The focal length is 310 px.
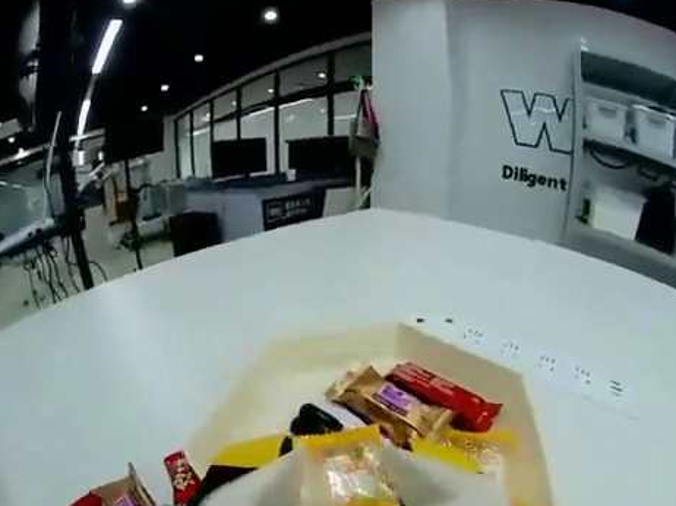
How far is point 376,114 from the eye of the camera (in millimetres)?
2413

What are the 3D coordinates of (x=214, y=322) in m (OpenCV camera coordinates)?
(-0.143, 0.077, 0.331)

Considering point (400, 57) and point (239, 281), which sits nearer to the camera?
point (239, 281)

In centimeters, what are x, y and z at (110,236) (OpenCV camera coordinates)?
(-325.0, -38.3, 357.9)

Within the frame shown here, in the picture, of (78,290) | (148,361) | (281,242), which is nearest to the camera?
(148,361)

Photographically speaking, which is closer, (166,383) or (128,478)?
(128,478)

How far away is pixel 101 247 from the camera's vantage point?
3.388 meters

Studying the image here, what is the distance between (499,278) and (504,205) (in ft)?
6.763

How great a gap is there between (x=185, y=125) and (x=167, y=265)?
5937 millimetres

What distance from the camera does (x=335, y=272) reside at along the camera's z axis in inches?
18.76

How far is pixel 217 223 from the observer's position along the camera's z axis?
2.371 metres

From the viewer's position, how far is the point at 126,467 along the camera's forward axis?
0.446 feet

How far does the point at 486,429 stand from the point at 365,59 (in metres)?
3.767

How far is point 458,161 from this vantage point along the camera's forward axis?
2.274 m

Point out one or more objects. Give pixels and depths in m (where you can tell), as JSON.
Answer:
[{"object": "yellow-orange clear-wrapped candy packet", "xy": [350, 476]}, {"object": "red wrapped bar", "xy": [444, 395], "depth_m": 0.188}, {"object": "yellow clear-window packet", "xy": [477, 452]}, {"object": "purple label", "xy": [395, 398], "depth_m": 0.182}]

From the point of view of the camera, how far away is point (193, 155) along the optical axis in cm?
529.9

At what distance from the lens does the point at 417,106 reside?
7.200 feet

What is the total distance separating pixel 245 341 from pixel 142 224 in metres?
4.264
